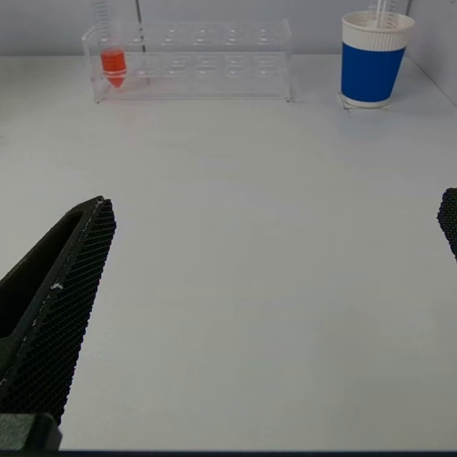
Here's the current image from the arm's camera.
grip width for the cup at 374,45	6cm
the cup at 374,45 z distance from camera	45cm
